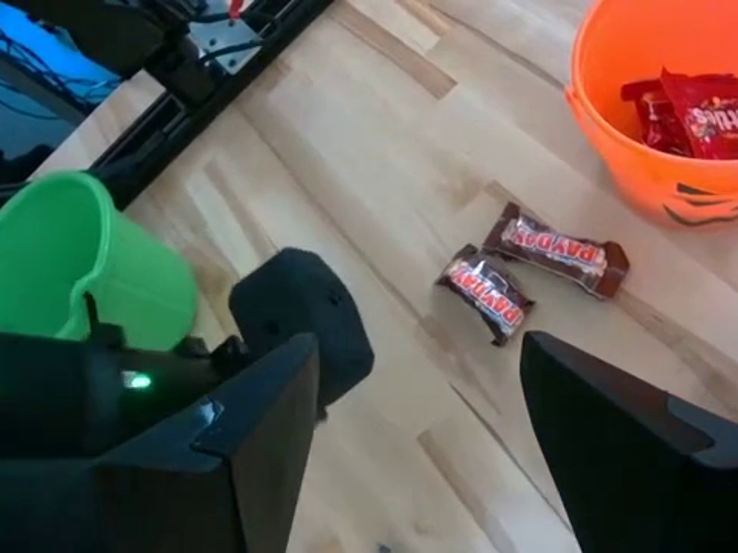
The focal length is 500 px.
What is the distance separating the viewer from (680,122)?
11.42 inches

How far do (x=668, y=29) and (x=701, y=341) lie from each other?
0.19 meters

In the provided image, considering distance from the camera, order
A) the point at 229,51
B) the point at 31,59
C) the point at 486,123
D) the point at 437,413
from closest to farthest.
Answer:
1. the point at 437,413
2. the point at 486,123
3. the point at 229,51
4. the point at 31,59

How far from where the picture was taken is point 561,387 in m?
0.09

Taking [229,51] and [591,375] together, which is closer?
[591,375]

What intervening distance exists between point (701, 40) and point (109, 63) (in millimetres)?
468

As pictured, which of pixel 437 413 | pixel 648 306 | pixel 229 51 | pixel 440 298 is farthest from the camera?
pixel 229 51

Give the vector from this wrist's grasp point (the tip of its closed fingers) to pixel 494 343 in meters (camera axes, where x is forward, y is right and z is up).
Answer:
(0.235, 0.072, -0.028)

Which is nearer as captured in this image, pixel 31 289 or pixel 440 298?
pixel 440 298

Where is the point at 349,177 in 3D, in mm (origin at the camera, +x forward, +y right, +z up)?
(455, -17, 90)

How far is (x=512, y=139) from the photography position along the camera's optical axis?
0.40 metres

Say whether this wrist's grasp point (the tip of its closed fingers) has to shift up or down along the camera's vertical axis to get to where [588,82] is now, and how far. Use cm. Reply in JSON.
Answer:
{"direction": "up", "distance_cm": 13.0}

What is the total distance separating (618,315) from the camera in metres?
0.32

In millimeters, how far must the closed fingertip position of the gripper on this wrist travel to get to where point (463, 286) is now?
250

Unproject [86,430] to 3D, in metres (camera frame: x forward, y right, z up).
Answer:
(0.173, -0.096, -0.053)

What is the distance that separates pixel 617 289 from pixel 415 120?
0.23 meters

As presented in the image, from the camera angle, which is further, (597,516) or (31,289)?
(31,289)

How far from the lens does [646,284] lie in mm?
323

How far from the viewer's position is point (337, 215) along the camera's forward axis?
44.7 centimetres

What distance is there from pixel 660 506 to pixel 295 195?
43.8 centimetres

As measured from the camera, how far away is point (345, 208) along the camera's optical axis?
1.461 feet

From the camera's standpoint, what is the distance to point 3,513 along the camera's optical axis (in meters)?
0.04

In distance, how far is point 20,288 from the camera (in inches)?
17.38

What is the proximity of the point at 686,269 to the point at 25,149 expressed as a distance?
98.09 inches

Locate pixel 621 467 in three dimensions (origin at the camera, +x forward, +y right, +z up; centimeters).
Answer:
(7.1, 3.7, -2.8)

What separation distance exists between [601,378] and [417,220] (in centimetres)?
33.6

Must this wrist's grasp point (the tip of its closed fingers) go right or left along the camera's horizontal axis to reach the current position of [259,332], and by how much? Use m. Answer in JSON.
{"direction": "left", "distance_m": 0.062}
